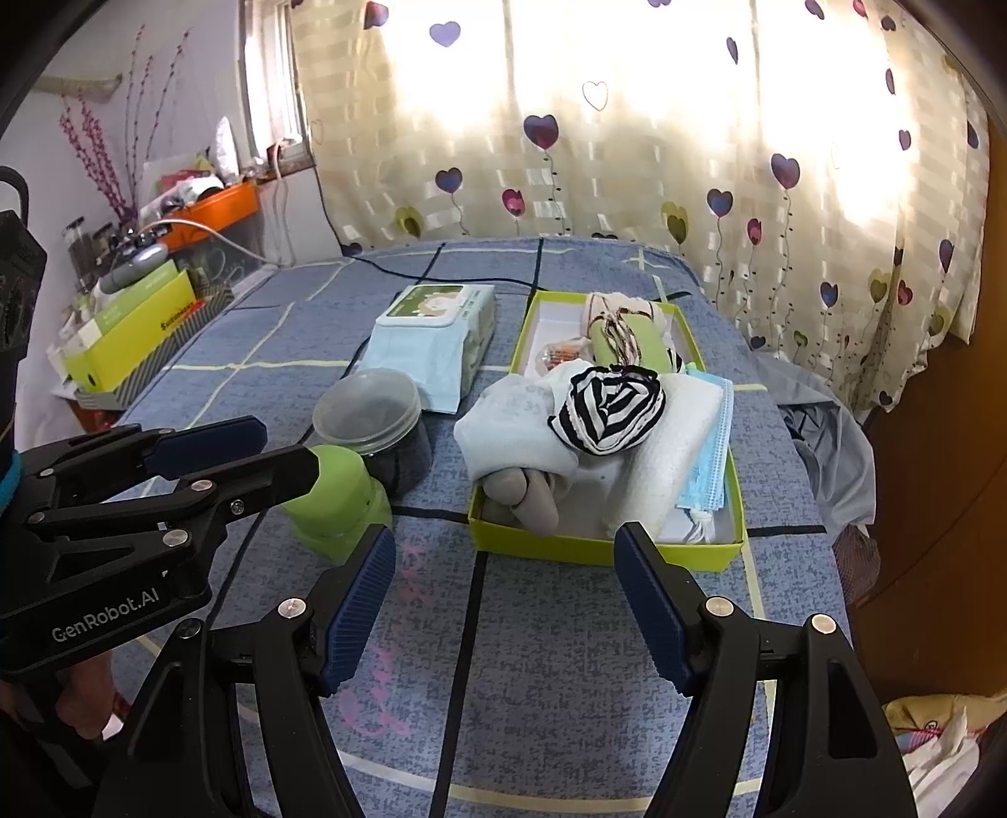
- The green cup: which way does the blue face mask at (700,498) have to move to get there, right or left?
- Left
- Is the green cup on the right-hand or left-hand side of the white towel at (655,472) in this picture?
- Left
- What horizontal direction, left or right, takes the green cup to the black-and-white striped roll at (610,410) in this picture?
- Right
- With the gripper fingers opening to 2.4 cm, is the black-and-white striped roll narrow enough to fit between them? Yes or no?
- No
